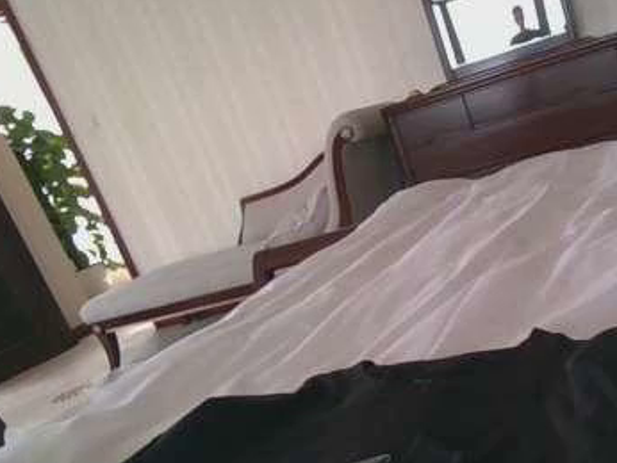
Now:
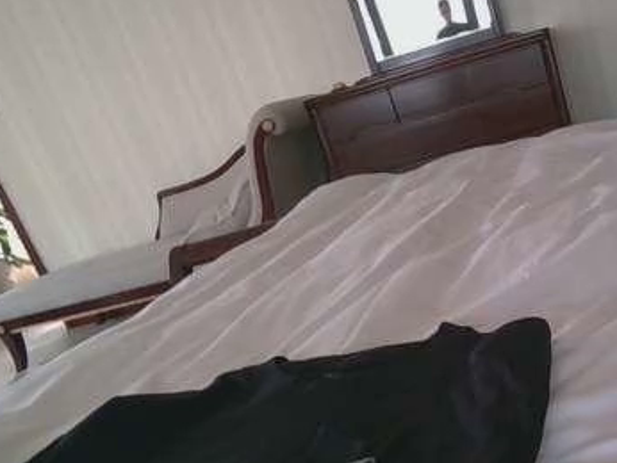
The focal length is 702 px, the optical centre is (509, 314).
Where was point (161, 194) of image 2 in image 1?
[244, 201]
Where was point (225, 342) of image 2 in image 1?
[312, 345]
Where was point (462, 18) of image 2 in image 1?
[535, 24]
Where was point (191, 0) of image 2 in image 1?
[275, 14]
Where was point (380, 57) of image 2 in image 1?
[455, 65]
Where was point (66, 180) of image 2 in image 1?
[158, 188]
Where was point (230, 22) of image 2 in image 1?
[312, 33]
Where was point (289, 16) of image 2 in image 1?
[368, 26]
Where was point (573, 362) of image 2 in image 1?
out of view
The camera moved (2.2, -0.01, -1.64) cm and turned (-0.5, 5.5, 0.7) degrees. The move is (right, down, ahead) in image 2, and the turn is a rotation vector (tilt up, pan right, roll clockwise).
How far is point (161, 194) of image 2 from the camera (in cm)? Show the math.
Same point in image 1: (244, 201)
Lens distortion: small
With the camera's turn undone = (244, 201) rotated by (0.5, -5.5, -0.7) degrees = (162, 194)
Parallax in x = 162 - 161 = 1 px, too small to triangulate
Depth by eye ≈ 387.8 cm
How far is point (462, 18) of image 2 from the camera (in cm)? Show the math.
Same point in image 1: (535, 24)
Lens distortion: small
With the camera's turn undone = (535, 24) rotated by (0.5, -5.5, -0.7) degrees = (464, 17)
Parallax in x = 464 - 462 = 2 px, too small to triangulate
Depth by eye ≈ 343.8 cm
